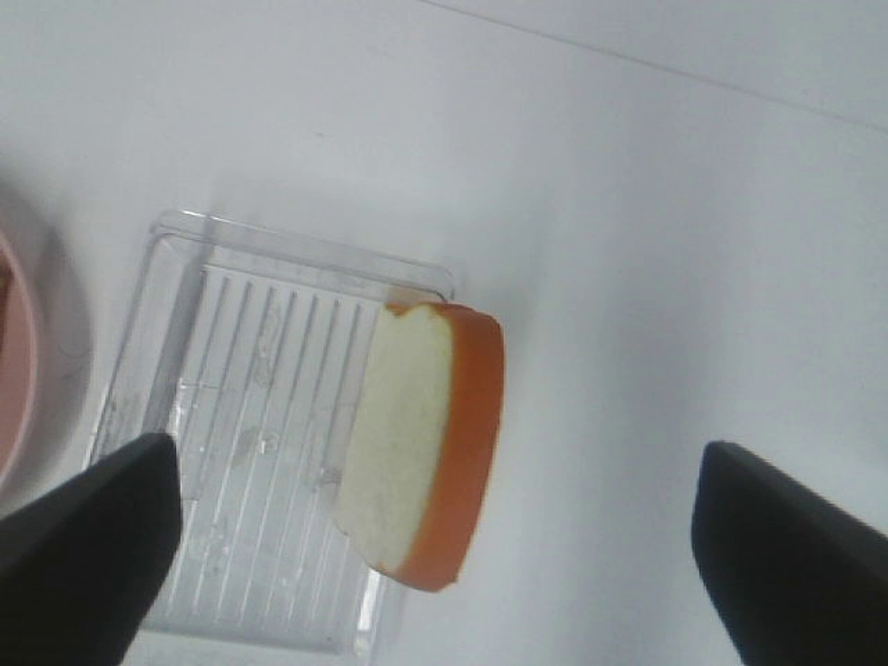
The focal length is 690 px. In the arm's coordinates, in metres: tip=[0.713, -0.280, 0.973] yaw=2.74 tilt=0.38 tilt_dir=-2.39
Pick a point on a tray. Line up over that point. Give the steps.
Tray: at (251, 325)
Going straight down, the gripper lands at: (358, 363)
Error right in the image ≈ -0.052 m
Error up in the image ≈ 0.019 m
Image right, in the arm's axes = (cos(yaw), sin(yaw)) = (cos(2.74), sin(2.74)) = (-0.920, 0.391)
Image up, in the arm's axes = (-sin(yaw), cos(yaw)) = (-0.391, -0.920)
Move = error right × image right + error up × image up = -0.052 × (-0.920, 0.391) + 0.019 × (-0.391, -0.920) = (0.040, -0.038) m
New position = tip + move = (0.713, -0.280) + (0.040, -0.038) = (0.753, -0.318) m
Length of the move = √(0.040² + (-0.038)²) = 0.055 m
Lined up already (within 0.02 m)? 0.055 ≥ 0.02, so no
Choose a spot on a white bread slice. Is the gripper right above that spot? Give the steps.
White bread slice: at (426, 419)
Going straight down, the gripper lands at: (358, 363)
Error right in the image ≈ 0.015 m
Error up in the image ≈ -0.008 m
Image right, in the arm's axes = (cos(yaw), sin(yaw)) = (cos(2.74), sin(2.74)) = (-0.920, 0.391)
Image up, in the arm's axes = (-sin(yaw), cos(yaw)) = (-0.391, -0.920)
Move = error right × image right + error up × image up = 0.015 × (-0.920, 0.391) + (-0.008) × (-0.391, -0.920) = (-0.011, 0.013) m
New position = tip + move = (0.713, -0.280) + (-0.011, 0.013) = (0.702, -0.267) m
Length of the move = √((-0.011)² + 0.013²) = 0.017 m
Lined up (within 0.02 m)? 0.017 < 0.02, so yes
